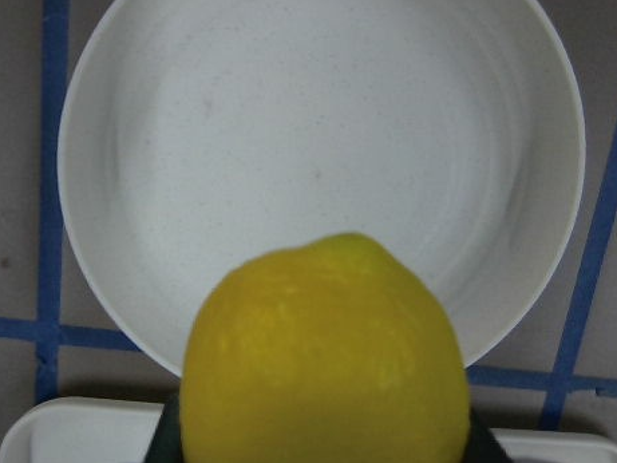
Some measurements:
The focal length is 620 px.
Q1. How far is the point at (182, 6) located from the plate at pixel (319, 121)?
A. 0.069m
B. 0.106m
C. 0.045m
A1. A

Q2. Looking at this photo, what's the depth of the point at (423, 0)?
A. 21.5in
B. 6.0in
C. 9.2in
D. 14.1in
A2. C

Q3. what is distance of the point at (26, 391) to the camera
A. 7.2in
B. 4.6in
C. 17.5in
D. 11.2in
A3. D

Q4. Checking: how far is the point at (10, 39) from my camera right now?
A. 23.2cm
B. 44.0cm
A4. A

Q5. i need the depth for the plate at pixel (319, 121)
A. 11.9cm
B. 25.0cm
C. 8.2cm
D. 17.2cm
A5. B

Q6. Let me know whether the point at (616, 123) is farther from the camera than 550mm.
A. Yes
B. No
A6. B

